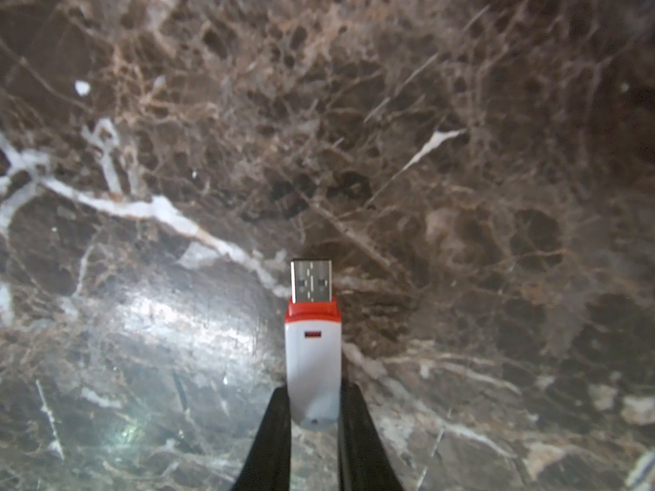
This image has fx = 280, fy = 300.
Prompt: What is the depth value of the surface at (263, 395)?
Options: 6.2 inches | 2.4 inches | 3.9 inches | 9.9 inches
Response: 3.9 inches

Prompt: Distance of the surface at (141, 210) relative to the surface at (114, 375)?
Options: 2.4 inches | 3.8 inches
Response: 2.4 inches

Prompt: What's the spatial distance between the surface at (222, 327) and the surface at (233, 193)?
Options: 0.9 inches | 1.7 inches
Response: 1.7 inches

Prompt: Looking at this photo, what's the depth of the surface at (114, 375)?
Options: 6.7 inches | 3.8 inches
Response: 3.8 inches

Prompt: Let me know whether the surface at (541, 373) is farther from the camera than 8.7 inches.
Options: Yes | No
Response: No

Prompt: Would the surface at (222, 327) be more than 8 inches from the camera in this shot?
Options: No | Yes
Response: No

